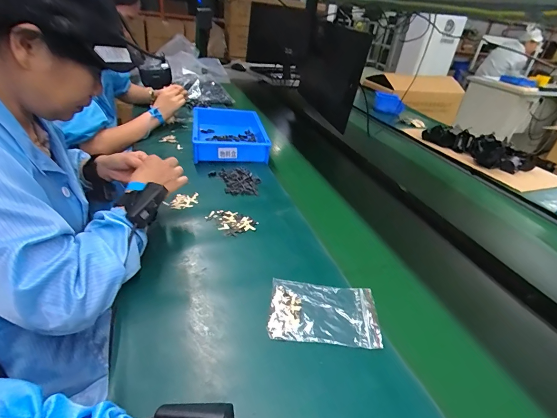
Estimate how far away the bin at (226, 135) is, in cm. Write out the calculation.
Edges: (191, 141), (270, 141)
Physical size ≈ 21.8 cm
Apparent size = 270 − 191 = 79 px
Focal length ≈ 320 px
Distance = focal length × physical size ÷ apparent size = 320 × 21.8 ÷ 79 = 88.3 cm
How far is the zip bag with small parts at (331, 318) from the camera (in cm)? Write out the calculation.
Edges: (267, 323), (381, 335)
Physical size ≈ 16.9 cm
Apparent size = √((381 − 267)² + (335 − 323)²) = 115 px
Distance = focal length × physical size ÷ apparent size = 320 × 16.9 ÷ 115 = 47.0 cm
